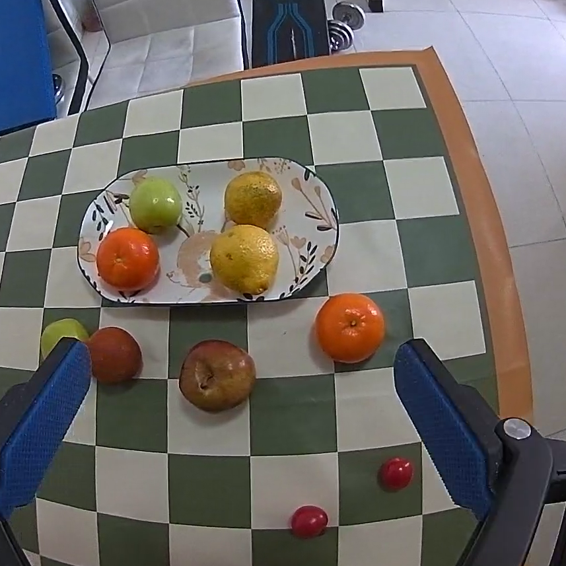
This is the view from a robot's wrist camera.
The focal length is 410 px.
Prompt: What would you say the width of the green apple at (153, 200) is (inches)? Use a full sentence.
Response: Side to side, the width of the green apple at (153, 200) is about 2.1 inches.

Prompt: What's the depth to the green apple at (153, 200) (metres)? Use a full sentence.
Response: From the lens, the green apple at (153, 200) is about 0.396 metres away.

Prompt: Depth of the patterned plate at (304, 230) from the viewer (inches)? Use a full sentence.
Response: The camera sees the patterned plate at (304, 230) at a depth of 15.9 inches.

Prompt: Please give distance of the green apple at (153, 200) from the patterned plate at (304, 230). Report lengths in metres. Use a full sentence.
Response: The distance separating the green apple at (153, 200) and the patterned plate at (304, 230) is roughly 0.152 metres.

